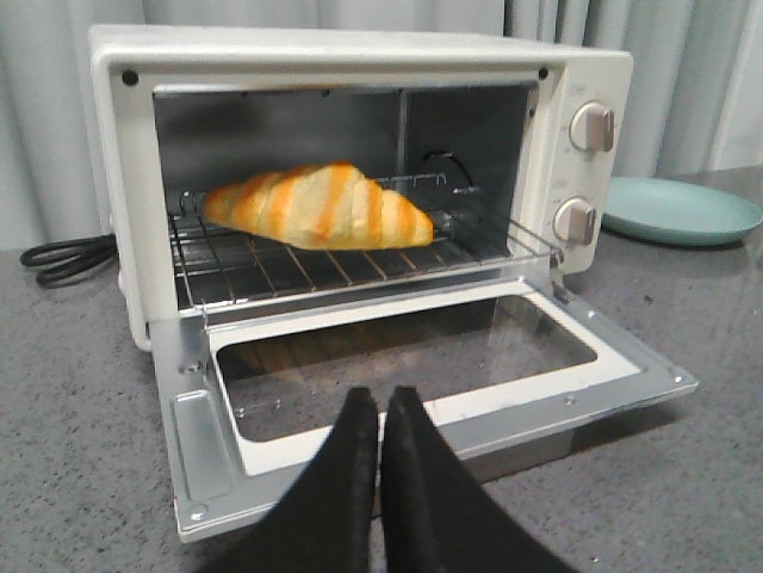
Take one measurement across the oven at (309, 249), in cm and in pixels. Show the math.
Actual size ~ 34.9 cm
Endpoints: (121, 288), (605, 190)
Apparent size = sqrt((605 - 121)**2 + (288 - 190)**2) = 494 px
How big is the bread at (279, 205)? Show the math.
Actual size ~ 14.7 cm
Endpoints: (204, 205), (414, 205)
Apparent size = 414 - 204 = 210 px
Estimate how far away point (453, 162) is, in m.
0.54
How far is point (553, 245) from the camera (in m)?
0.46
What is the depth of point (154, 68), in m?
0.29
